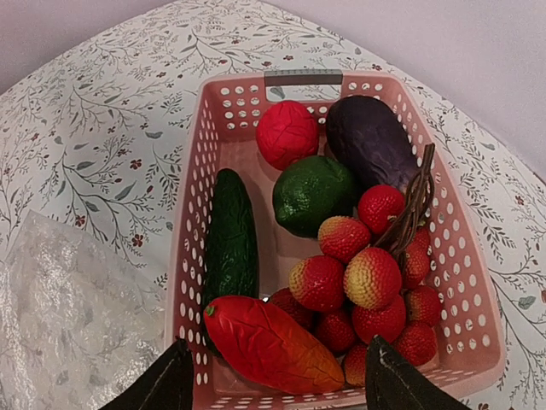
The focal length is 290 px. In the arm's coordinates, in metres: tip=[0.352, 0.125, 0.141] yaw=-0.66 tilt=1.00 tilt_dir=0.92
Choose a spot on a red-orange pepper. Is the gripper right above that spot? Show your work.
Red-orange pepper: at (257, 336)
Where the gripper would land: (278, 357)
Gap right in the image ≈ -0.011 m
Gap up in the image ≈ 0.011 m
Image right, in the arm's axes = (cos(yaw), sin(yaw)) = (cos(-0.66), sin(-0.66)) = (0.790, -0.613)
Image up, in the arm's axes = (-sin(yaw), cos(yaw)) = (0.613, 0.790)
Move = gap right × image right + gap up × image up = -0.011 × (0.790, -0.613) + 0.011 × (0.613, 0.790) = (-0.002, 0.015) m
Goal = tip + move = (0.352, 0.125) + (-0.002, 0.015) = (0.350, 0.140) m
Length of the move = √((-0.002)² + 0.015²) = 0.015 m
Lined up (within 0.02 m)? 0.015 < 0.02, so yes
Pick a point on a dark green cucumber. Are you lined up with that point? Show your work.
Dark green cucumber: at (232, 243)
Where the gripper would land: (278, 357)
Gap right in the image ≈ -0.034 m
Gap up in the image ≈ 0.086 m
Image right, in the arm's axes = (cos(yaw), sin(yaw)) = (cos(-0.66), sin(-0.66)) = (0.790, -0.613)
Image up, in the arm's axes = (-sin(yaw), cos(yaw)) = (0.613, 0.790)
Move = gap right × image right + gap up × image up = -0.034 × (0.790, -0.613) + 0.086 × (0.613, 0.790) = (0.026, 0.089) m
Goal = tip + move = (0.352, 0.125) + (0.026, 0.089) = (0.378, 0.214) m
Length of the move = √(0.026² + 0.089²) = 0.093 m
Lined up (within 0.02 m)? 0.093 ≥ 0.02, so no
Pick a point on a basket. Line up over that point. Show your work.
Basket: at (467, 365)
Where the gripper would land: (278, 357)
Gap right in the image ≈ 0.137 m
Gap up in the image ≈ -0.024 m
Image right, in the arm's axes = (cos(yaw), sin(yaw)) = (cos(-0.66), sin(-0.66)) = (0.790, -0.613)
Image up, in the arm's axes = (-sin(yaw), cos(yaw)) = (0.613, 0.790)
Move = gap right × image right + gap up × image up = 0.137 × (0.790, -0.613) + (-0.024) × (0.613, 0.790) = (0.094, -0.103) m
Goal = tip + move = (0.352, 0.125) + (0.094, -0.103) = (0.446, 0.022) m
Length of the move = √(0.094² + (-0.103)²) = 0.139 m
Lined up already (within 0.02 m)? 0.139 ≥ 0.02, so no
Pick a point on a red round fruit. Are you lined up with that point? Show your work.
Red round fruit: at (287, 130)
Where the gripper would land: (278, 357)
Gap right in the image ≈ 0.012 m
Gap up in the image ≈ 0.189 m
Image right, in the arm's axes = (cos(yaw), sin(yaw)) = (cos(-0.66), sin(-0.66)) = (0.790, -0.613)
Image up, in the arm's axes = (-sin(yaw), cos(yaw)) = (0.613, 0.790)
Move = gap right × image right + gap up × image up = 0.012 × (0.790, -0.613) + 0.189 × (0.613, 0.790) = (0.125, 0.142) m
Goal = tip + move = (0.352, 0.125) + (0.125, 0.142) = (0.477, 0.267) m
Length of the move = √(0.125² + 0.142²) = 0.189 m
Lined up (within 0.02 m)? 0.189 ≥ 0.02, so no
